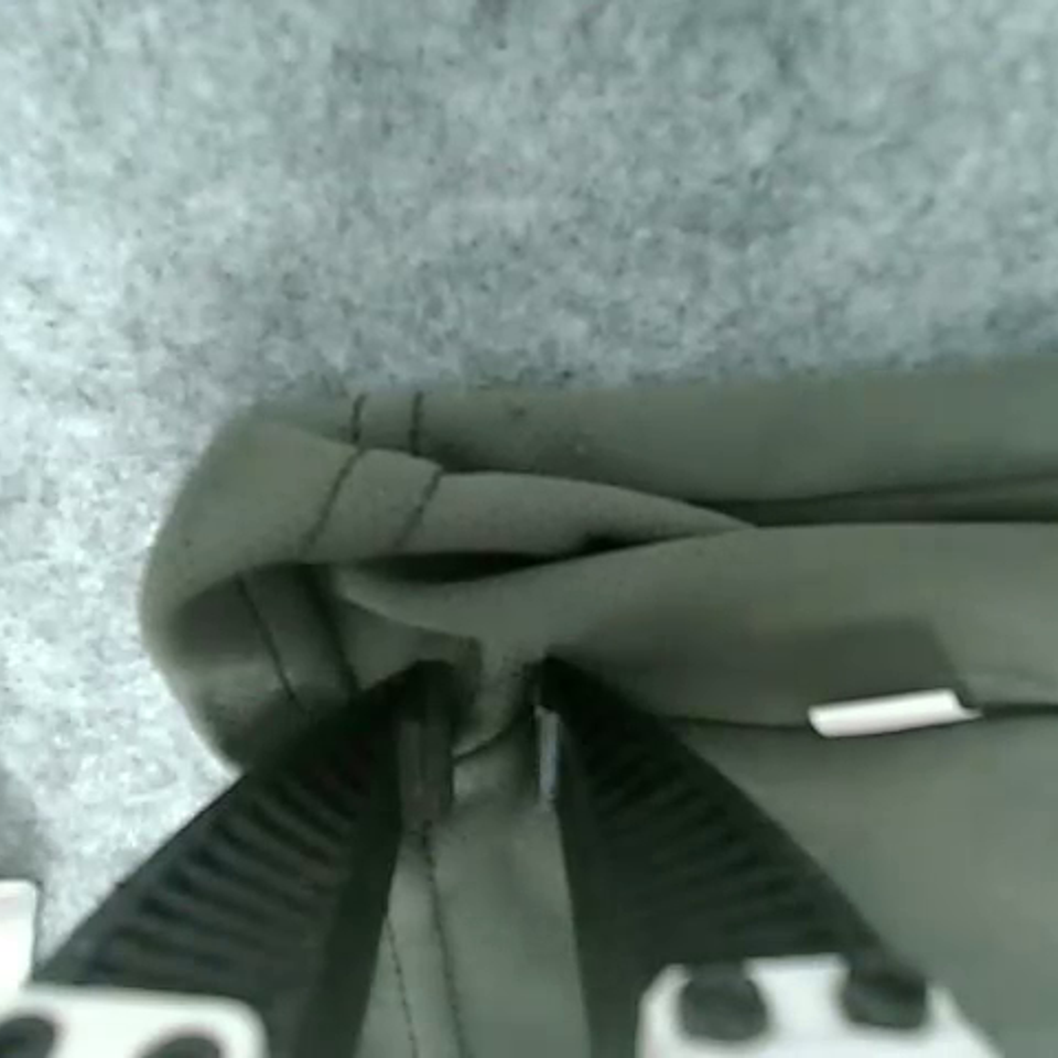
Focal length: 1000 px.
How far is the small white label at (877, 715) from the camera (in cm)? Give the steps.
Actual size ≈ 1.8 cm
Opposite edges: (811, 725), (961, 703)
Size in pixels = √((961 - 811)² + (725 - 703)²) = 152 px
Distance = focal length × actual size / size in pixels = 1000 × 1.8 / 152 = 11.8 cm
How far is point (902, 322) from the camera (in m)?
0.12
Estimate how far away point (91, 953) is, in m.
0.08
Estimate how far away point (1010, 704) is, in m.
0.12
